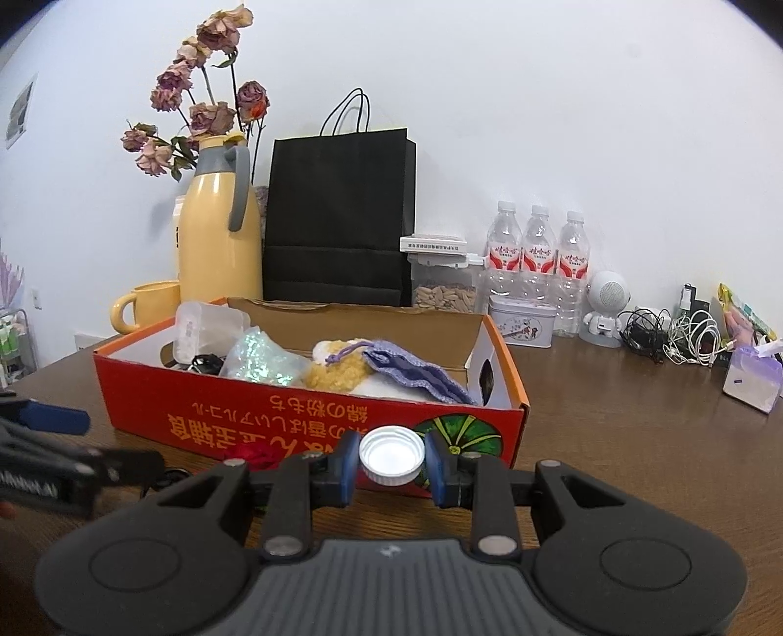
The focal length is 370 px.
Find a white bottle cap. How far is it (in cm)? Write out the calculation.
Location: (392, 455)
Edge pixels: (391, 425), (391, 487)
Size in the image = 487 - 425 = 62 px
Physical size ≈ 2.3 cm
Distance = focal length × physical size / size in the image = 370 × 2.3 / 62 = 13.7 cm
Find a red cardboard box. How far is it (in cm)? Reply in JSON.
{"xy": [206, 416], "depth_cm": 21.9}
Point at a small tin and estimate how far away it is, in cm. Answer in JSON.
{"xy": [521, 321], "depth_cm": 53.2}
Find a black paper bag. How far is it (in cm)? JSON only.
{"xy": [338, 220], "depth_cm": 57.0}
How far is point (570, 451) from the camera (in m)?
0.271
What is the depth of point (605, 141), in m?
0.517
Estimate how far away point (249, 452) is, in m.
0.192
